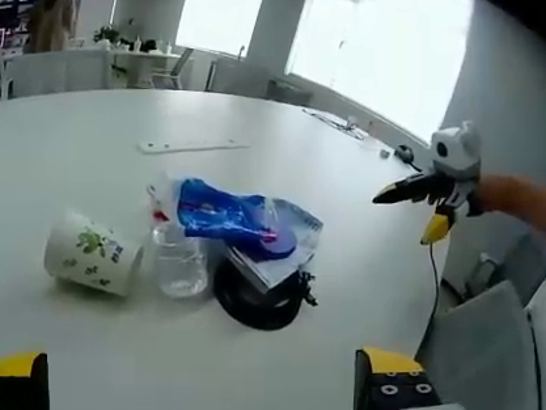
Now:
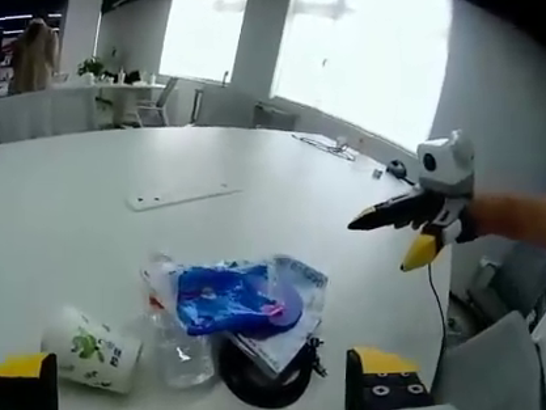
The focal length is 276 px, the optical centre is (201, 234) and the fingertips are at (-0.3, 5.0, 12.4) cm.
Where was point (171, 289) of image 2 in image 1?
[173, 195]
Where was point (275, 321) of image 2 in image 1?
[268, 246]
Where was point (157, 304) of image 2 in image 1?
[161, 216]
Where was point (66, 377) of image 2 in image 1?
[67, 277]
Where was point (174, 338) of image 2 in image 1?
[173, 244]
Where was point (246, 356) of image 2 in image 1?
[239, 271]
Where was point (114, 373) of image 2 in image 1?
[114, 270]
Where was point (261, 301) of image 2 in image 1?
[256, 227]
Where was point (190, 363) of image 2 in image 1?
[186, 268]
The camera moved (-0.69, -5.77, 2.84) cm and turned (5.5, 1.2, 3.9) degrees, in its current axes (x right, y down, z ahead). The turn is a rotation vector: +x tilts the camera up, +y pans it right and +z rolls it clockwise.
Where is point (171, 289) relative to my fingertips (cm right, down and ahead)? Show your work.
Same point in image 1: (173, 195)
Lens distortion: small
Without the rotation = (173, 195) rotated by (-5.5, -1.2, -3.9) degrees = (166, 224)
Shift in y = 224 − 289 = -65 px
Pixels from centre = 224 − 234 = -10 px
Depth = (focal length × move down − pixels from centre × move ahead) / shift = (276 × (-5.77) − (-10) × 2.84) / (-65) = (-1592.52 − (-28.4)) / (-65) = -1564.12 / (-65) = 24.1 cm
Right of the camera = (x − centre x) × depth / focal length = (171 − 201) × 24.1 / 276 = -2.6 cm
Down from the camera = (y − centre y) × depth / focal length = (289 − 234) × 24.1 / 276 = 4.8 cm
Offset = (right, down, depth) − fingertips = (-2.6, 4.8, 24.1) − (-0.3, 5.0, 12.4) = (-2.3, -0.2, 11.7) cm
Is that point where the fingertips would close? no
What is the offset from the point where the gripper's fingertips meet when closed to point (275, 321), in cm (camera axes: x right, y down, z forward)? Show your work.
Same point in image 1: (268, 246)
Lens distortion: too large to triangulate
Depth by eye ≈ 29.6 cm
Right of the camera ≈ 8.5 cm
Down from the camera ≈ 9.9 cm
Offset = (right, down, depth) − fingertips = (8.5, 9.9, 29.6) − (-0.3, 5.0, 12.4) = (8.8, 4.9, 17.2) cm
Is that point where the fingertips would close? no
